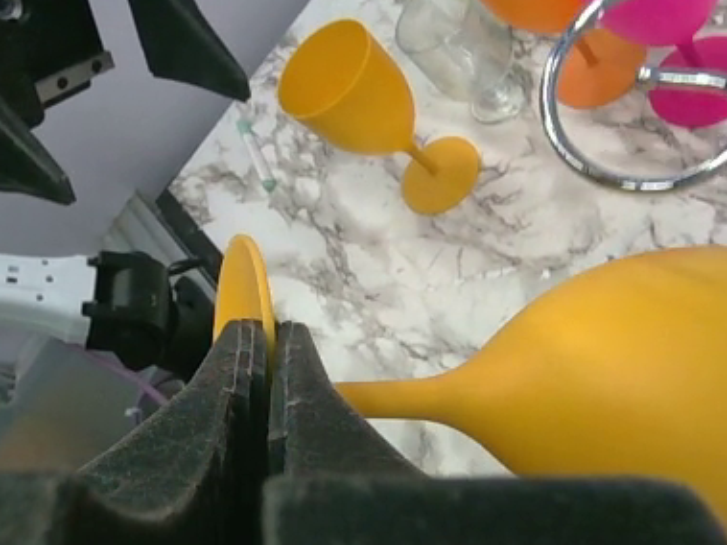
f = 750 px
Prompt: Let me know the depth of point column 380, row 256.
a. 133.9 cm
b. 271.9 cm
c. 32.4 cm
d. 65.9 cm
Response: d

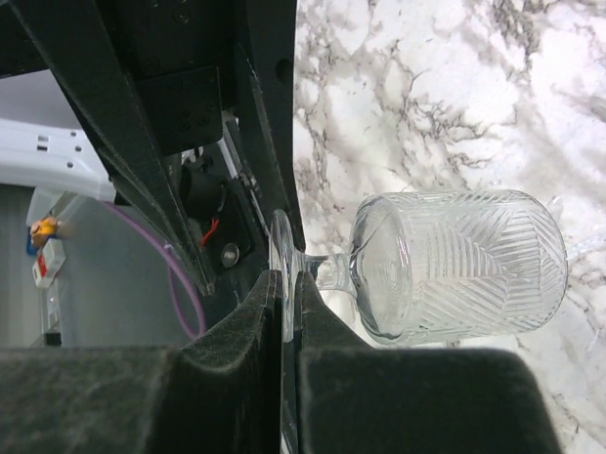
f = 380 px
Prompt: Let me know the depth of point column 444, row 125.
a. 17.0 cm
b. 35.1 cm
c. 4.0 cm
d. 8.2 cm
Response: b

